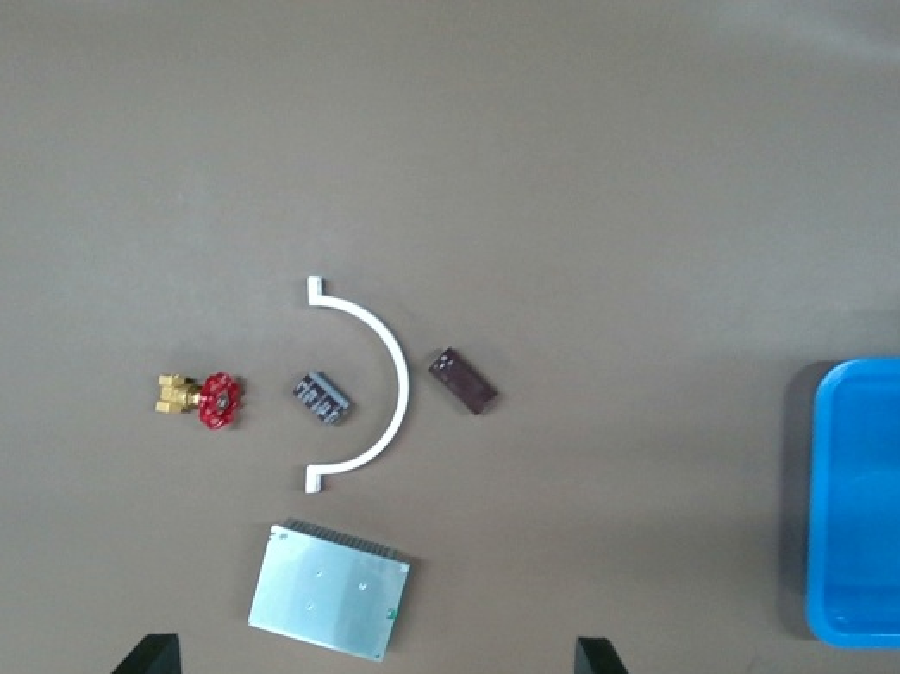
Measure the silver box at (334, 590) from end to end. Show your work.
Actual size ≈ 12.9 cm
Endpoints: (263, 570), (397, 608)
Size in pixels = sqrt((397 - 263)^2 + (608 - 570)^2) = 139 px
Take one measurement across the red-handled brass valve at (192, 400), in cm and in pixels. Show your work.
Actual size ≈ 7.3 cm
Endpoints: (159, 400), (238, 400)
Size in pixels = 238 - 159 = 79 px
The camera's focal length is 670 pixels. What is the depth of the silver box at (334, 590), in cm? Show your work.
Depth = focal length * actual size / size in pixels = 670 * 12.9 / 139 = 62.2 cm
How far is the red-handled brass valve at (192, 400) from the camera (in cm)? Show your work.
Depth = focal length * actual size / size in pixels = 670 * 7.3 / 79 = 61.9 cm
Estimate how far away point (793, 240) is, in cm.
60.2
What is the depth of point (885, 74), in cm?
58.6
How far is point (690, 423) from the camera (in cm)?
62.2
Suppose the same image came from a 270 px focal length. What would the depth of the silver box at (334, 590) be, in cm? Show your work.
Depth = focal length * actual size / size in pixels = 270 * 12.9 / 139 = 25.1 cm
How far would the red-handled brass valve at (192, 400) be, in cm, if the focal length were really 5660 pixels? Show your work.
Depth = focal length * actual size / size in pixels = 5660 * 7.3 / 79 = 523.0 cm
